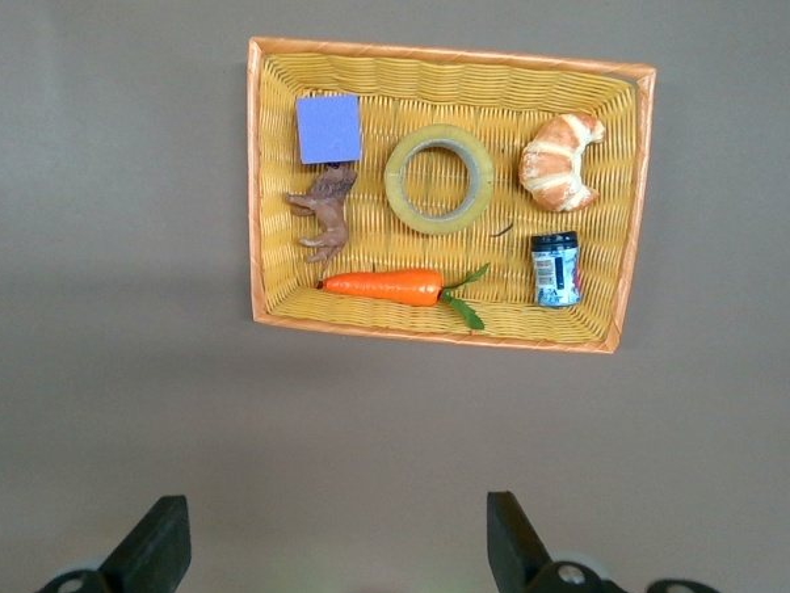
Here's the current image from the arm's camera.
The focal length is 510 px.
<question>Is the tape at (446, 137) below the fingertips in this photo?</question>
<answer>no</answer>
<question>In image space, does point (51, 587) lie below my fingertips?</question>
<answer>yes</answer>
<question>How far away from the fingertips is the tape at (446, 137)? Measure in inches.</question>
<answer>17.2 inches</answer>
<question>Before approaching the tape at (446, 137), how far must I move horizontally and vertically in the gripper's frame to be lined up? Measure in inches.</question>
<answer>right by 3.5 inches, up by 7.9 inches</answer>
